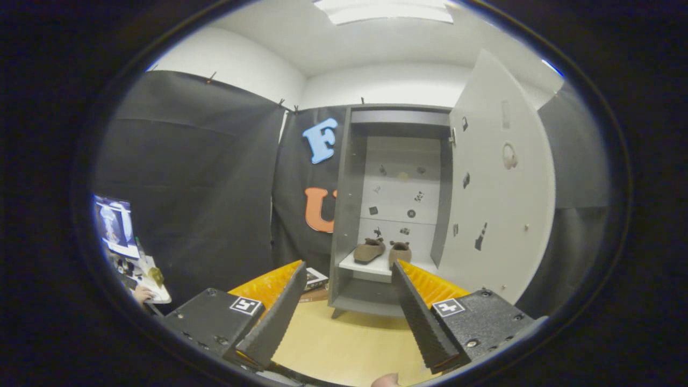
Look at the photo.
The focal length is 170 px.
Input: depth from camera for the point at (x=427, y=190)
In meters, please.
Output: 0.712m
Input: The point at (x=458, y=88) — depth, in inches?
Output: 39.6in
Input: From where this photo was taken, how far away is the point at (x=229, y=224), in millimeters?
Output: 851mm
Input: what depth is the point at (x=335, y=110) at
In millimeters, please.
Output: 1109mm
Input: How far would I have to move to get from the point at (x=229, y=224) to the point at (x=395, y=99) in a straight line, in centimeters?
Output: 168.7cm
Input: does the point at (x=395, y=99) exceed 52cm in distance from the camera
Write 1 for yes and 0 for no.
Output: 1
